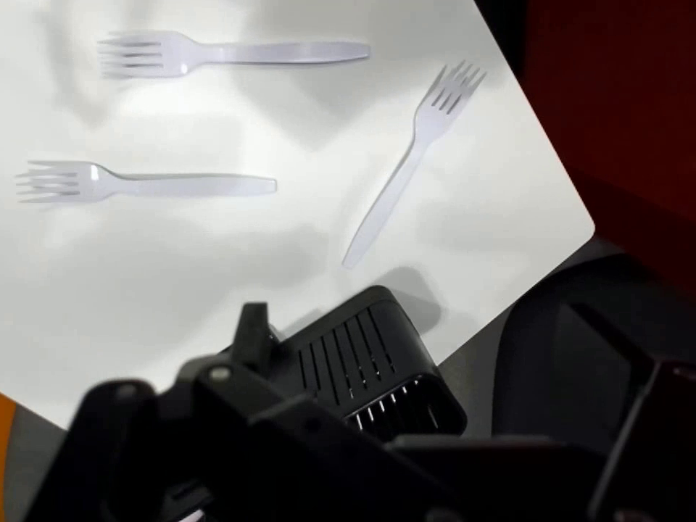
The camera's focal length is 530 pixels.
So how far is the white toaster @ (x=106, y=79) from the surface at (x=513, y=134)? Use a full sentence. No white toaster in view, so I can't say.
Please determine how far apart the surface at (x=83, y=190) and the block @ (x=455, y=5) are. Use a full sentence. I can't find the block in this picture.
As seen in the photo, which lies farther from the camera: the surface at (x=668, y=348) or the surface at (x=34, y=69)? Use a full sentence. Between the surface at (x=34, y=69) and the surface at (x=668, y=348), the one that lies farther from the camera is the surface at (x=668, y=348).
